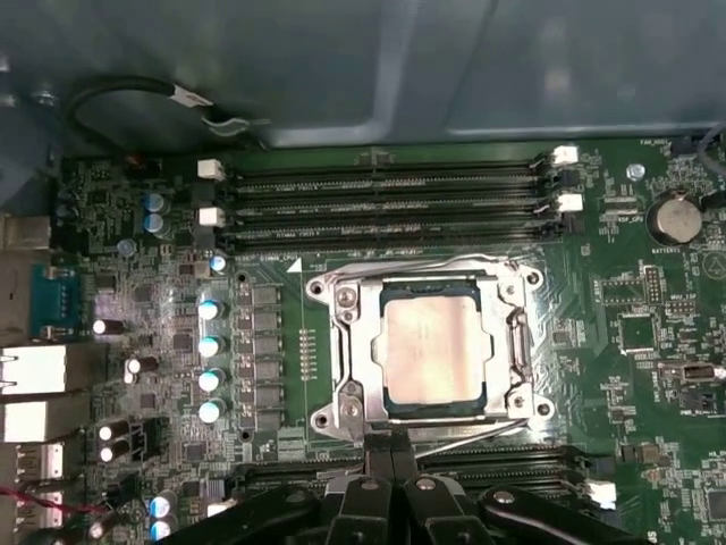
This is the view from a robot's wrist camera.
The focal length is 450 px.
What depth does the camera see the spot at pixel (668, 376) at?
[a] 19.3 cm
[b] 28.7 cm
a
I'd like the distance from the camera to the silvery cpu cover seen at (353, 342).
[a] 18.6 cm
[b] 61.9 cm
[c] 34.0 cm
a
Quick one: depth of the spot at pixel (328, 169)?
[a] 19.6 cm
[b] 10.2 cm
a
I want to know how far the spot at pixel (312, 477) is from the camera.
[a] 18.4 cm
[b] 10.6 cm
a
